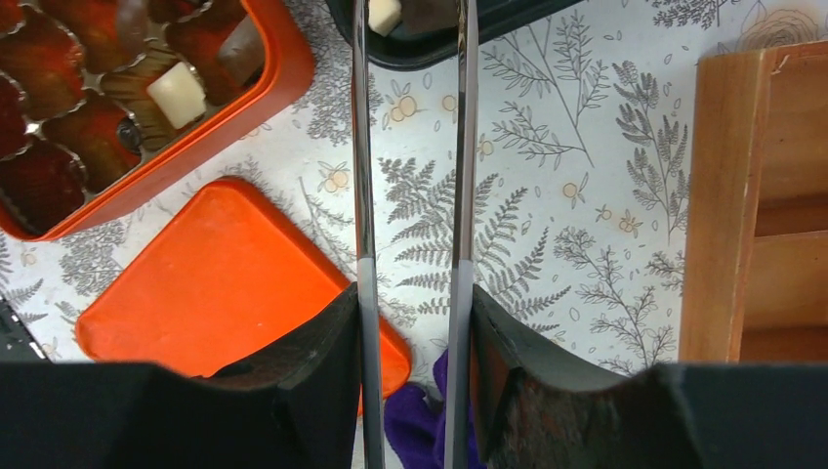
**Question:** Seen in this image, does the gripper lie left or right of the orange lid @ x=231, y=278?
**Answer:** Right

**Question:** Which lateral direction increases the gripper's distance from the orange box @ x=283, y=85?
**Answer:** Right

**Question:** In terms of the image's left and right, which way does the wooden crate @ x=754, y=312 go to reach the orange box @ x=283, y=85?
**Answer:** Left

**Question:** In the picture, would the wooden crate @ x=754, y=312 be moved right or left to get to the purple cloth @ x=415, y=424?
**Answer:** Left

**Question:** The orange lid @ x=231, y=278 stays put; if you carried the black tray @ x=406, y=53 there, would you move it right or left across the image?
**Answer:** Left

